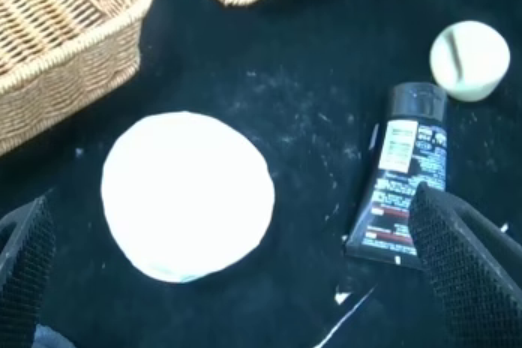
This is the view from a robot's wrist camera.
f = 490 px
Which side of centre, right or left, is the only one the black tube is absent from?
Left
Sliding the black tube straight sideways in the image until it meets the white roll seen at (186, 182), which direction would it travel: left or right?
Left
